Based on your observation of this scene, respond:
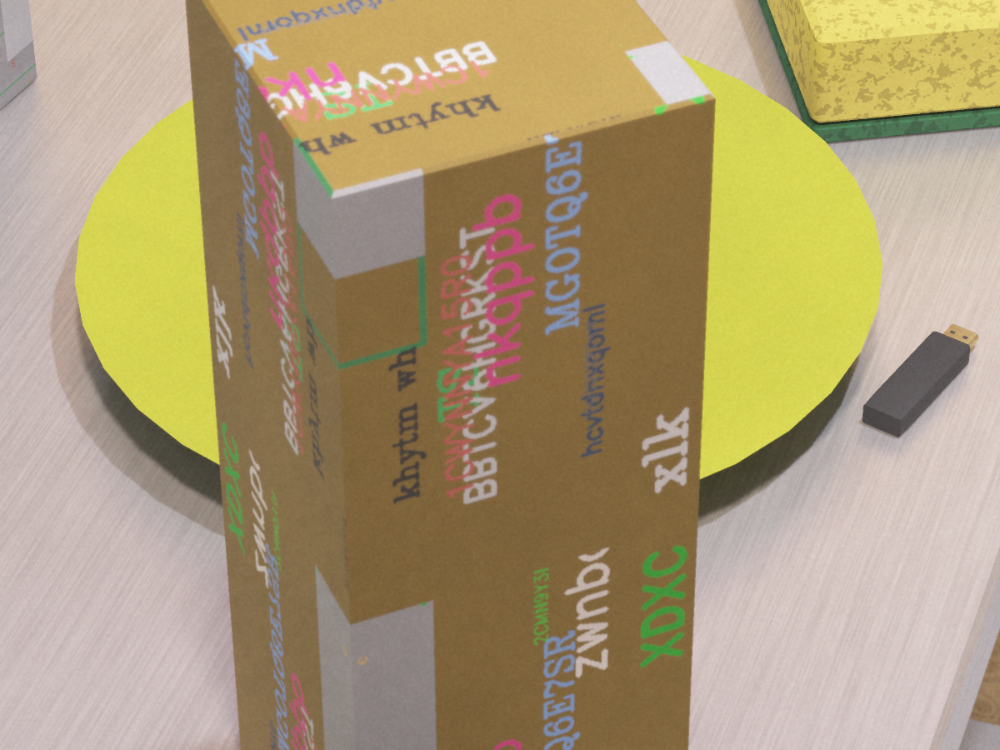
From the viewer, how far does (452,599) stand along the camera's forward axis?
676mm

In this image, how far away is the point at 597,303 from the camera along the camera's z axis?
645 mm

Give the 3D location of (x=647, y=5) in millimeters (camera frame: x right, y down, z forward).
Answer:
(42, -106, 1019)

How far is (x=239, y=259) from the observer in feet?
2.213

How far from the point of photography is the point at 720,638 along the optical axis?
2.693 ft

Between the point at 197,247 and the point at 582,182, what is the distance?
12.08 inches

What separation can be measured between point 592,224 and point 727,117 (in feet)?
1.068

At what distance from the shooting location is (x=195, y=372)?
87.6 cm

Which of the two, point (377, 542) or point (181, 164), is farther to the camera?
point (181, 164)

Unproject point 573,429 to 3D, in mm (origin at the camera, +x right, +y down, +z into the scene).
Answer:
(14, 10, 662)

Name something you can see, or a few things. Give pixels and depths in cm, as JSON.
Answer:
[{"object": "plug", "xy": [919, 380], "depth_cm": 88.2}]

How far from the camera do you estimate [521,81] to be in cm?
62.9

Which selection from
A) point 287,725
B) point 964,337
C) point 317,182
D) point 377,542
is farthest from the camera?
point 964,337

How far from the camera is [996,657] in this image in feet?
5.309

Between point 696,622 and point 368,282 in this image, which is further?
point 696,622

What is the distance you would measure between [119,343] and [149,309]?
1.9 centimetres

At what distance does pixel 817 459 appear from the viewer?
869 mm

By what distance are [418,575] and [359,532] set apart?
0.062 feet
